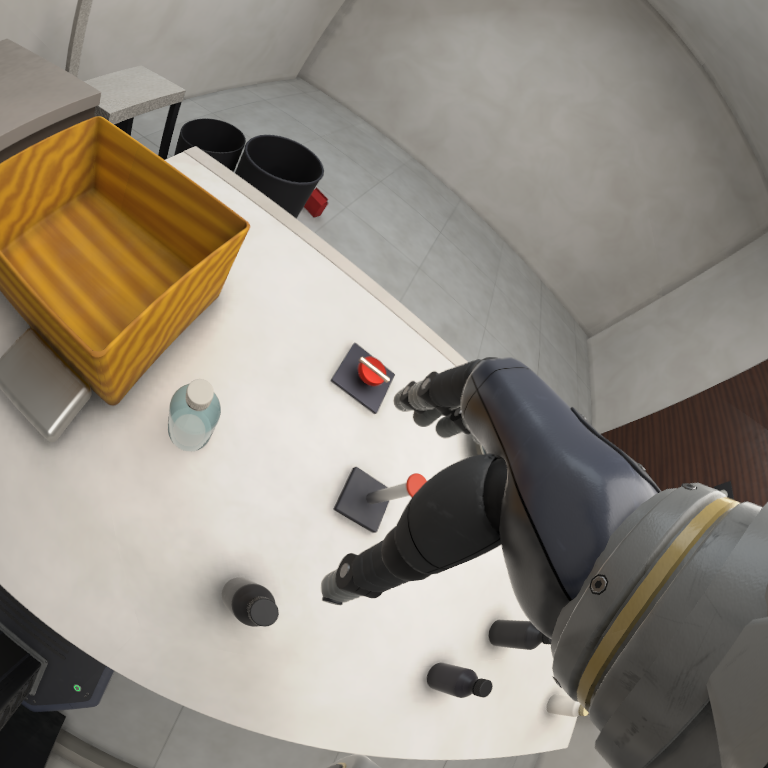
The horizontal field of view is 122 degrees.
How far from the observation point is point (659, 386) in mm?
2382

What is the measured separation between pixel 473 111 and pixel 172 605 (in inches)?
139.56

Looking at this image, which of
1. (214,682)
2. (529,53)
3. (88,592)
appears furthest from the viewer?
(529,53)

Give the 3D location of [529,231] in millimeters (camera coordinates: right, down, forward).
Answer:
(1418, -1487, 3109)

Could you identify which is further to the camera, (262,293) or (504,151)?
(504,151)

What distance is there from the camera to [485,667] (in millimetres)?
514

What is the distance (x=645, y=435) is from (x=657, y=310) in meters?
1.52

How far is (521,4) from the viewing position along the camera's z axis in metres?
1.56

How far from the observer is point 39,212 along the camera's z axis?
1.111 ft

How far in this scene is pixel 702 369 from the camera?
205.2cm

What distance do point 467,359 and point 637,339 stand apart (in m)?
2.14

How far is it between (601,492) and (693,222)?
3.91 meters

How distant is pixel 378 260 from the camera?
2.00 metres

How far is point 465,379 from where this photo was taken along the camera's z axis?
0.483ft

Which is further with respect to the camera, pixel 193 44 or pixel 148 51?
pixel 193 44

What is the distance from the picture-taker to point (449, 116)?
2559 mm

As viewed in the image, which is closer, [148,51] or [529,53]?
[148,51]

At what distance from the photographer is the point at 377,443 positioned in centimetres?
58.9

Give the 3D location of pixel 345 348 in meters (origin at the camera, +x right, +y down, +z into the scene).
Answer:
(-0.068, -0.062, 0.629)

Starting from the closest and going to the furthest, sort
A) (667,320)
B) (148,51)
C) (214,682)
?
(214,682) → (148,51) → (667,320)

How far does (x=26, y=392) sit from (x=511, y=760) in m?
2.50

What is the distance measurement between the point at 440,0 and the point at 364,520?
3.61 metres

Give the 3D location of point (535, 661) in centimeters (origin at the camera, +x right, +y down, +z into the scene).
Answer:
(33.3, 61.1, 58.0)
